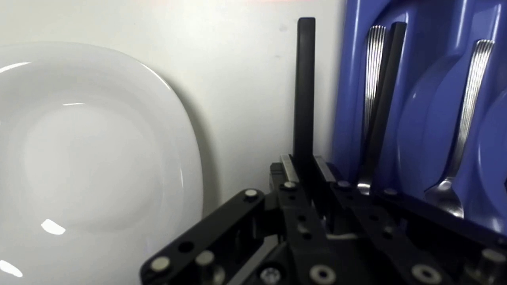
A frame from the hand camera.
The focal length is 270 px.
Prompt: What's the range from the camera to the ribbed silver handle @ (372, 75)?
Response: about 216 mm

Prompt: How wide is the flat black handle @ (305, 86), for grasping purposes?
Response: about 12 mm

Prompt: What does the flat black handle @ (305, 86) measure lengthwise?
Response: about 90 mm

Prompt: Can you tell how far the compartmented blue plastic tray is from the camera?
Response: about 184 mm

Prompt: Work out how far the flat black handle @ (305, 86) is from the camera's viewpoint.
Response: about 166 mm

